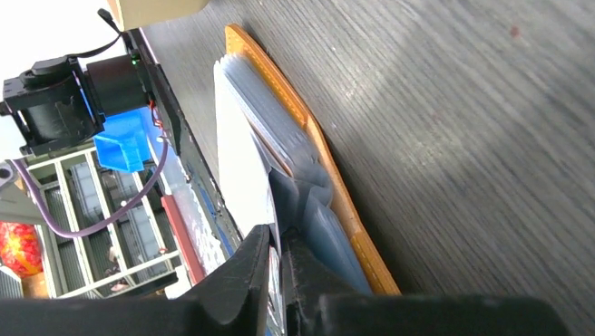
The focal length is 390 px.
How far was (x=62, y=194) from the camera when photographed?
13.222ft

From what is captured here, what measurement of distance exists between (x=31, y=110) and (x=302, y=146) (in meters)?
0.366

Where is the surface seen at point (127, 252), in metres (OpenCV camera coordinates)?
(-1.681, 0.834, 3.767)

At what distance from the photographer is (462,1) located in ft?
0.222

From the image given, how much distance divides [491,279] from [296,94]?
8.3 centimetres

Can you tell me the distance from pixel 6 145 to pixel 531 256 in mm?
459

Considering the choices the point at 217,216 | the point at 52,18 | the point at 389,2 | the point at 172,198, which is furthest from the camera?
the point at 172,198

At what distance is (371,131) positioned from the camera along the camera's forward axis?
4.08 inches

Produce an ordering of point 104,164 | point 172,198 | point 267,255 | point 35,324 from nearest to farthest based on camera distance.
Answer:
point 35,324 < point 267,255 < point 172,198 < point 104,164

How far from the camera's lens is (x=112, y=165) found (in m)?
0.883

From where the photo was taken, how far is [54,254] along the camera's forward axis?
3487 mm

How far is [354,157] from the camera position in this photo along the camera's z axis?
0.115 metres

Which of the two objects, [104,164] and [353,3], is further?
[104,164]

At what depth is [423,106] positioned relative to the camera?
0.275 ft

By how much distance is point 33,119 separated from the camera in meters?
0.382

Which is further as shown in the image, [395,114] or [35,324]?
[395,114]

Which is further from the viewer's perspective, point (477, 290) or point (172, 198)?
point (172, 198)

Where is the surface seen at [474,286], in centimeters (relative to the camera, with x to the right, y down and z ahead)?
(3.9, 2.6, 8.7)

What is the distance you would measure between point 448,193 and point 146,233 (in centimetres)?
418.1

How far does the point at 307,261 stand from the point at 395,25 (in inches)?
2.35

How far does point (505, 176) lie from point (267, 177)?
0.074 m

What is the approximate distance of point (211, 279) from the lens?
8.9 cm

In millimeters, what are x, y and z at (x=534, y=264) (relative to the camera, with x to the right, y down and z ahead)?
(43, 17, 71)
